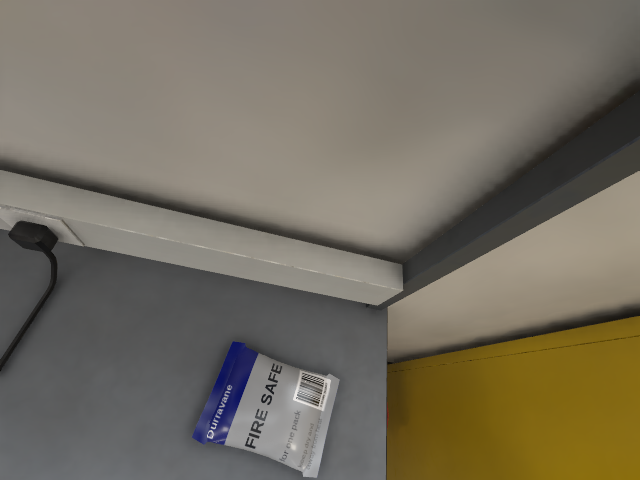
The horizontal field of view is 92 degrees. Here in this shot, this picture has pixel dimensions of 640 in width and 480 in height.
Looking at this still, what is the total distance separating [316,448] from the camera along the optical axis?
1.336 ft

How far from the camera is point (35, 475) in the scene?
1.099 feet

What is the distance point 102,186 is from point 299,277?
0.880 feet

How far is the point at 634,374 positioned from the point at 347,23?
25.75 inches

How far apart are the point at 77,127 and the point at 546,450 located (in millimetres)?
877

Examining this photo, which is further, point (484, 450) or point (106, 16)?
point (484, 450)

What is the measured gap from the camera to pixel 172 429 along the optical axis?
0.385 meters

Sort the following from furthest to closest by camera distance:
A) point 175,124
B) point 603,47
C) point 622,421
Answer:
point 622,421, point 175,124, point 603,47

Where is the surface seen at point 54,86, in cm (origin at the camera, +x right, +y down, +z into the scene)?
(-21.9, -12.7, 25.3)

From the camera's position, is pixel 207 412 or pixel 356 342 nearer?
pixel 207 412

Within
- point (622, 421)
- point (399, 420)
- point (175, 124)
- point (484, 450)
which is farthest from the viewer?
point (399, 420)

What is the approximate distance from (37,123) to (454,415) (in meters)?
1.008

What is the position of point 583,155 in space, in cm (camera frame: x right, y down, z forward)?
(18.5, -5.9, 21.5)

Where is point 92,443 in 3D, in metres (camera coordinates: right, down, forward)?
(-0.266, 0.238, 0.359)

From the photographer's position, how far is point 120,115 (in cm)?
27.3

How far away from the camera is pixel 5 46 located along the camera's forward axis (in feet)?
0.745

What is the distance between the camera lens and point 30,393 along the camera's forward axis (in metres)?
0.363

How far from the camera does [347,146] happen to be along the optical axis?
275 mm

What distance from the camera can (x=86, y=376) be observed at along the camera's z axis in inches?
15.15

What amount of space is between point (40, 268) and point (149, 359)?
0.198 m

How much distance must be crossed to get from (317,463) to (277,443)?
2.42 inches

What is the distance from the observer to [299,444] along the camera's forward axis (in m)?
0.397

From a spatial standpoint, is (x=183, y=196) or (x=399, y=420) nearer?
(x=183, y=196)
